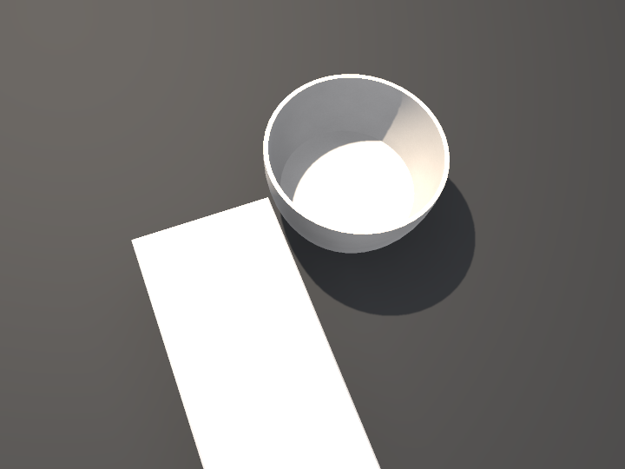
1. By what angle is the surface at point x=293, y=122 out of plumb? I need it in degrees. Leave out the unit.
11
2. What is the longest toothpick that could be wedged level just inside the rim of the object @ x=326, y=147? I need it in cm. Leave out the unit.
9.5
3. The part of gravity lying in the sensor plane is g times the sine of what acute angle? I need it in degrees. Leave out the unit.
25
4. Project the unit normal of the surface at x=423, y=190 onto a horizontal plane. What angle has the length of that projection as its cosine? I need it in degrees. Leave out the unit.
17
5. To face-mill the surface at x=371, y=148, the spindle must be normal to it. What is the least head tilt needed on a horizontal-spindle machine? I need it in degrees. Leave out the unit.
90
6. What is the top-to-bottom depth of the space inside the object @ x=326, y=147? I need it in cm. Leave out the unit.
4.2
